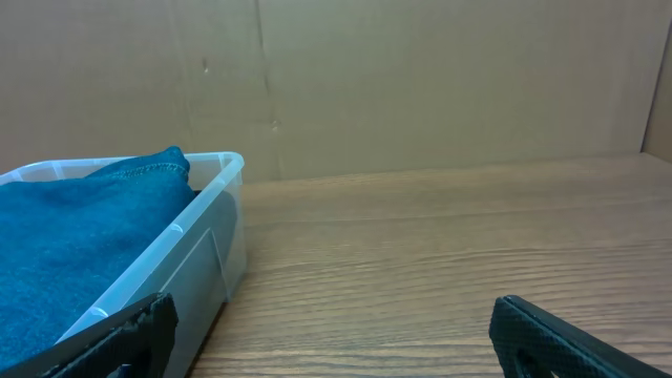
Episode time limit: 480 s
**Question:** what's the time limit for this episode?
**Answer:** The episode time limit is 480 s.

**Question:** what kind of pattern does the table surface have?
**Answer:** It has a wood grain pattern with streaks running roughly across the frame.

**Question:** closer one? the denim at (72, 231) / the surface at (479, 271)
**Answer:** The denim at (72, 231)

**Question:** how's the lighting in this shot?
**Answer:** Soft and fairly even

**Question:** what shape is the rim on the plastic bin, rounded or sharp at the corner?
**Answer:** The bin's rim is rounded at the corner.

